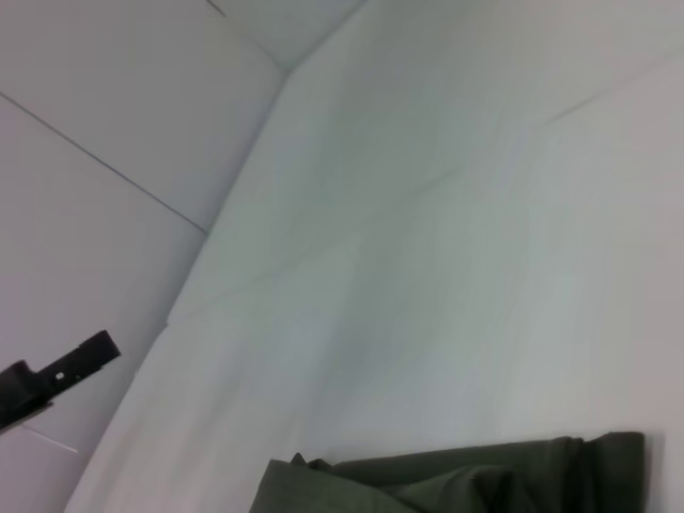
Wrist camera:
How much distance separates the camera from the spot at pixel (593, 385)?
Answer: 29.8 centimetres
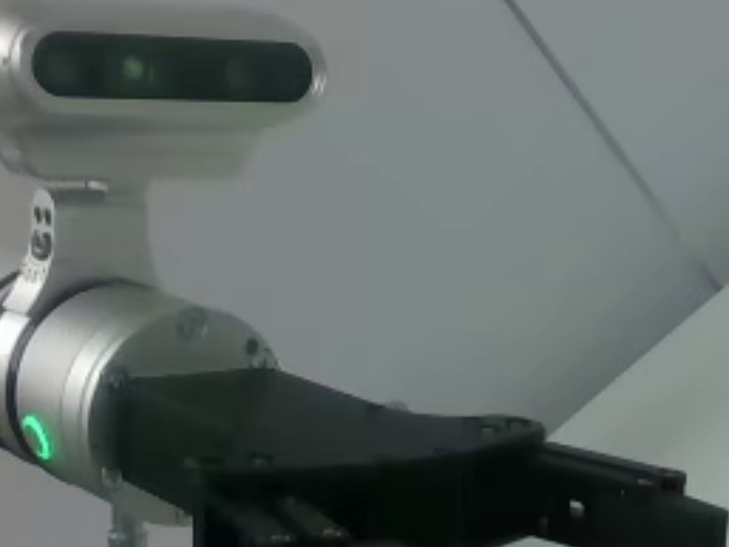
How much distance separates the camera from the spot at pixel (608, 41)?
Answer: 88.9 centimetres
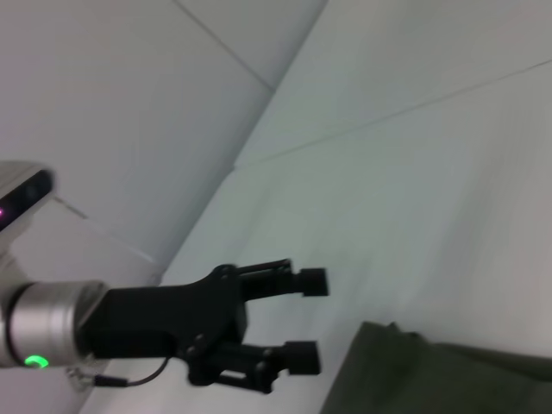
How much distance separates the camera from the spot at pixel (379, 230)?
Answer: 45.1 centimetres
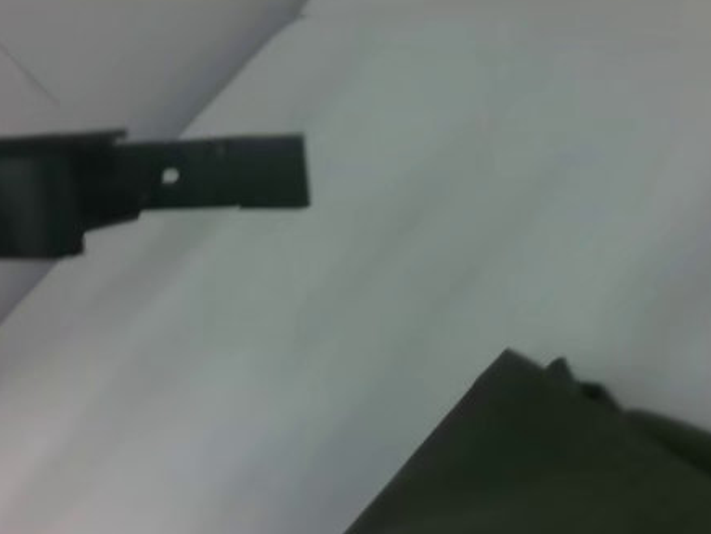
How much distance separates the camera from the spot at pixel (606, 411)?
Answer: 28.9 centimetres
